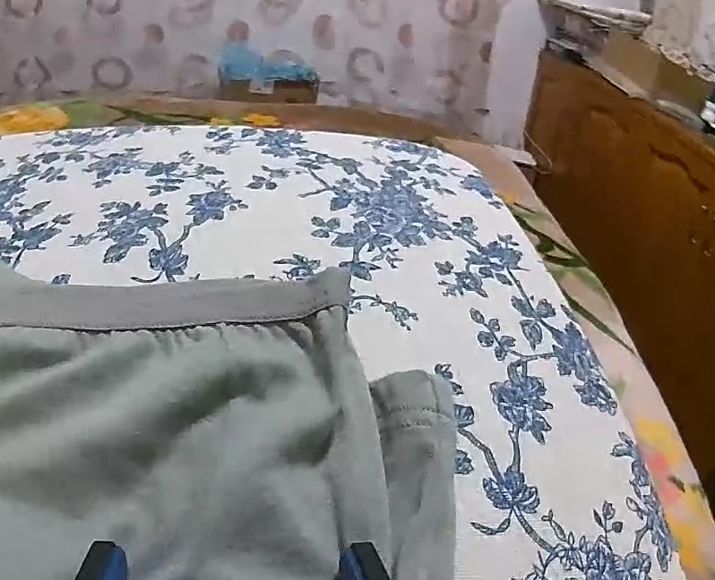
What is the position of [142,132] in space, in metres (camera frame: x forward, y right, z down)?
(0.385, -0.149, -0.122)

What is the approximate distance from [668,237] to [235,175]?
129.5cm

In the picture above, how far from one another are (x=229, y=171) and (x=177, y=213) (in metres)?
0.07

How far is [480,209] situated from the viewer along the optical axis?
0.32 m

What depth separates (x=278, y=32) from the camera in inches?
72.70

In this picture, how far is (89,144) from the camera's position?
0.36 m

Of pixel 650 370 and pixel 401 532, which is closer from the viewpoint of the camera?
pixel 401 532

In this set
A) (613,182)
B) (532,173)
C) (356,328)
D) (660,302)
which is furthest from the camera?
(532,173)

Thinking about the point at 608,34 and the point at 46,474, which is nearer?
the point at 46,474

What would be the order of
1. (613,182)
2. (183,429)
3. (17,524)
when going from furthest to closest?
(613,182) → (183,429) → (17,524)

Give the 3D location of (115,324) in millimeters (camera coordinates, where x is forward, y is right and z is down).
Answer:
(168, -77, 9)

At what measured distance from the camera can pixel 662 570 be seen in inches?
5.53

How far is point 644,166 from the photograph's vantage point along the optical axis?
1.39 m

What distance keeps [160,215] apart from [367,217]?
0.10 meters

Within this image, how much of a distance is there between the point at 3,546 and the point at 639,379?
0.77m

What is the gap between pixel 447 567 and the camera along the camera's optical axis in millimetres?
124

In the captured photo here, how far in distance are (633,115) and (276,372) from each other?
1622mm

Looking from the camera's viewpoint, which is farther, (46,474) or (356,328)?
(356,328)

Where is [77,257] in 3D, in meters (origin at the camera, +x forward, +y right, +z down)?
(0.234, -0.124, -0.019)

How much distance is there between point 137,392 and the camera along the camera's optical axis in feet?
0.47

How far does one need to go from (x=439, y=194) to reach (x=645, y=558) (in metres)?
0.23

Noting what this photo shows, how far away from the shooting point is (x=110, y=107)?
1.26 meters

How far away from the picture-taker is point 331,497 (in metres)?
0.13
